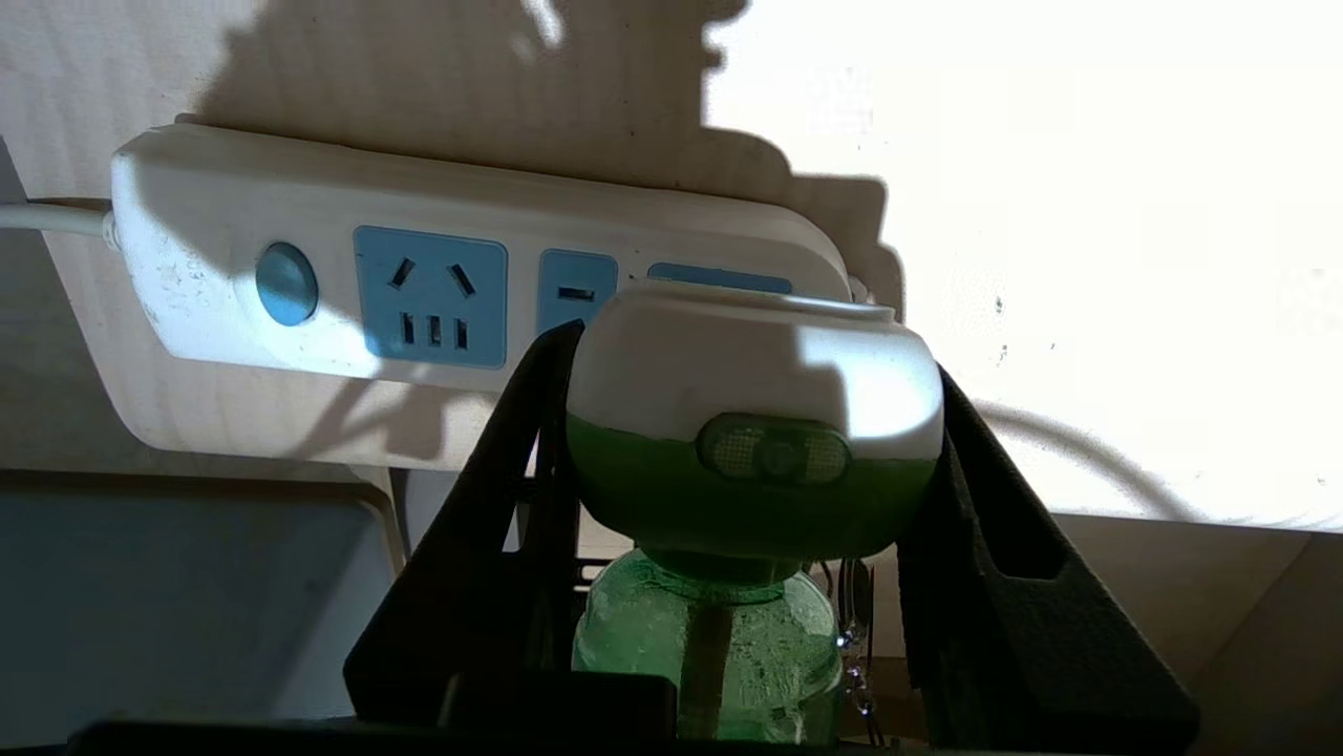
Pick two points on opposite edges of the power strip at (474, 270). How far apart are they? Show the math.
True span ≈ 5.6 cm
Edges: (459, 387), (489, 168)
Span in pixels = √((489 - 459)² + (387 - 168)²) = 221 px
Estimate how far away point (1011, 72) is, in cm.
16.6
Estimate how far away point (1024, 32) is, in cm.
16.1
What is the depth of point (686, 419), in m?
0.093
